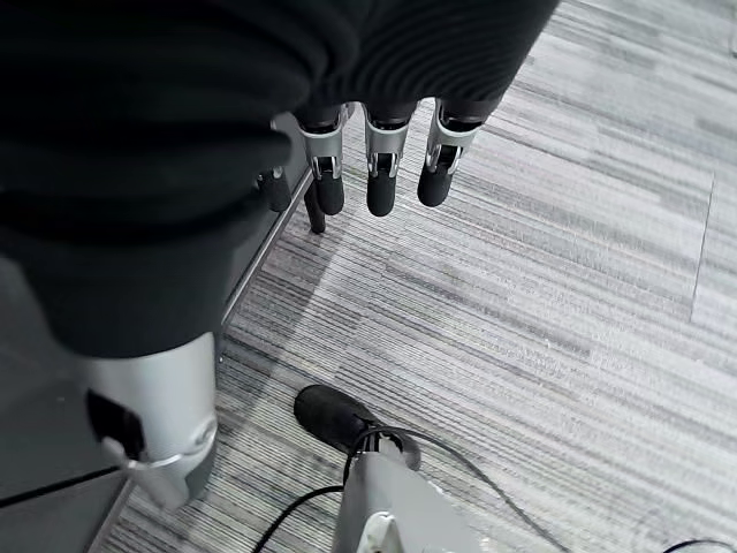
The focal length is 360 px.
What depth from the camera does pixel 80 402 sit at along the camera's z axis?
196mm

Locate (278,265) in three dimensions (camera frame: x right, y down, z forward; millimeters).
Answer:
(-118, -46, 588)

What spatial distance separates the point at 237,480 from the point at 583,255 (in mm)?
628

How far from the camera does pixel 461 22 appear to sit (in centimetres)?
6.6

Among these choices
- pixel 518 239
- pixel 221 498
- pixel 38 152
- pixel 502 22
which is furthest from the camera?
pixel 518 239

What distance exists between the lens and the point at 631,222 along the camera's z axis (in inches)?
24.07

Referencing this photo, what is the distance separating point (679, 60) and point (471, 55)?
1.001 metres

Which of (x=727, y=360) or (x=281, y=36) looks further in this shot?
(x=727, y=360)

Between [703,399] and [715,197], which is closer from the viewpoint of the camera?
[703,399]

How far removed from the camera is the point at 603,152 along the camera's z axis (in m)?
0.651

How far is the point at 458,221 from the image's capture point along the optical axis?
0.609 m

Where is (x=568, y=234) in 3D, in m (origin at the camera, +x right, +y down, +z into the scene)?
(0.361, -0.099, 0.603)

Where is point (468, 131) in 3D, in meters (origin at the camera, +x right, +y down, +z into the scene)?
(0.042, -0.058, 0.130)

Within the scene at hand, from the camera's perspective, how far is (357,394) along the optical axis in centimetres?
52.8

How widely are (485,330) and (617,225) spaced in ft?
0.990

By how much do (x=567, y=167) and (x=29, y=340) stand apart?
752 mm

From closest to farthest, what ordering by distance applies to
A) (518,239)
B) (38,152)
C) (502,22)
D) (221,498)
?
(38,152), (502,22), (221,498), (518,239)

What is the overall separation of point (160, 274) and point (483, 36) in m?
0.073

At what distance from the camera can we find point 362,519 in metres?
0.233

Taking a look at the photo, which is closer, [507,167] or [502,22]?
[502,22]

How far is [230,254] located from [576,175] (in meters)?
0.733

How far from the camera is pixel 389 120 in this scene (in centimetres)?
13.6

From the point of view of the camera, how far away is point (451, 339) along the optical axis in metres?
0.552
